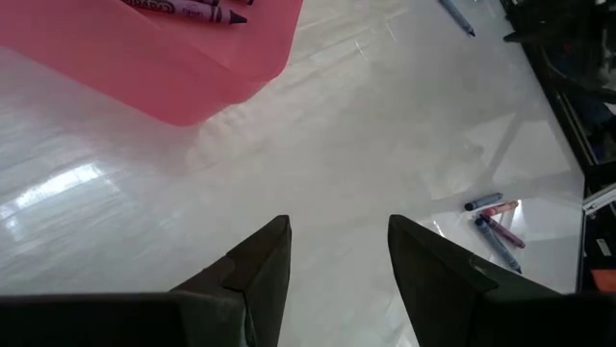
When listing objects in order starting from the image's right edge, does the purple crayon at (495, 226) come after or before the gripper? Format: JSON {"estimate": "before"}
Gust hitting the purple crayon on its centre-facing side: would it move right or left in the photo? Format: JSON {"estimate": "right"}
